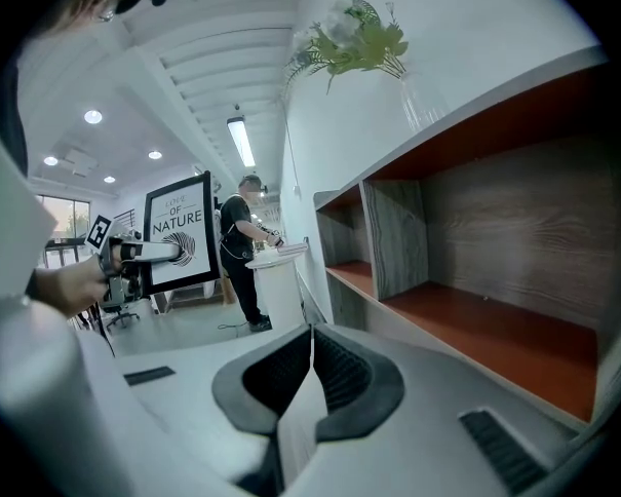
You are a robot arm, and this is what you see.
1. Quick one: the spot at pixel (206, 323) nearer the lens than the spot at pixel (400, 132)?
No.
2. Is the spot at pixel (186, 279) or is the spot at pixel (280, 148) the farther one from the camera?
The spot at pixel (280, 148).
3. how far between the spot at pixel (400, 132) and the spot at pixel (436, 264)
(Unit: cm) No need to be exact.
Approximately 28 cm.
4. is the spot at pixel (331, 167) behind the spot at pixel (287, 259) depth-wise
No.
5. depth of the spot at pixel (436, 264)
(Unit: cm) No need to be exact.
Approximately 25 cm.
